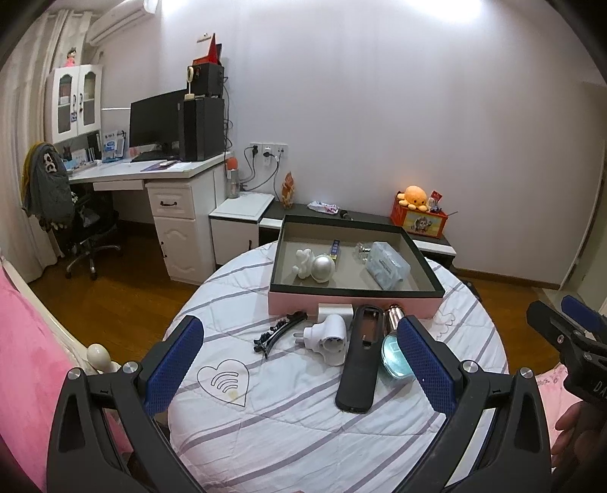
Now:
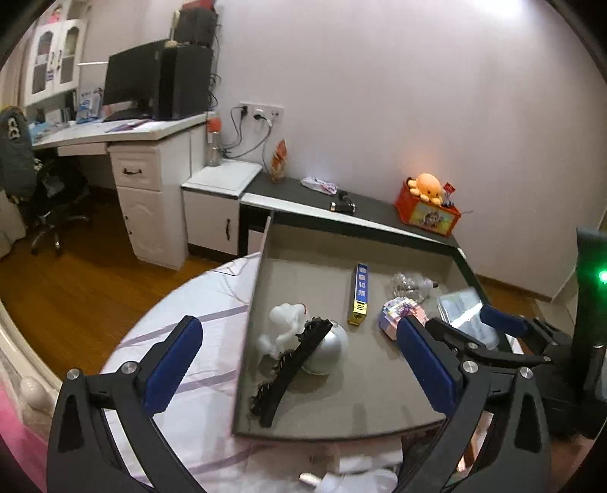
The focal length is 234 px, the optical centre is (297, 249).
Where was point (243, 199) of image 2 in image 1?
[261, 223]
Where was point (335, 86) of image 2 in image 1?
[327, 122]
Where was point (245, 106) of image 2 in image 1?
[255, 146]
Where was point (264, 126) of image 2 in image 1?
[273, 162]
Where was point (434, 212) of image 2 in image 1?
[423, 217]
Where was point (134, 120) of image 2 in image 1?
[164, 161]
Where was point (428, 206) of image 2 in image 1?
[416, 214]
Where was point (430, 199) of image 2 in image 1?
[416, 207]
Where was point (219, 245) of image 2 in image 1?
hidden
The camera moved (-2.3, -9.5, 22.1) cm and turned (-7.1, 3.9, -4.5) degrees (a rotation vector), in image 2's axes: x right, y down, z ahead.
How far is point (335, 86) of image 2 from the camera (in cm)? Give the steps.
Match in image 1: (327, 122)
Lens distortion: too large to triangulate
Depth by eye ≈ 94.8 cm
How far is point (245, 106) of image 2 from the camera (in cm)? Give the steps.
Match in image 1: (255, 146)
Lens distortion: too large to triangulate
Depth by eye ≈ 105.4 cm
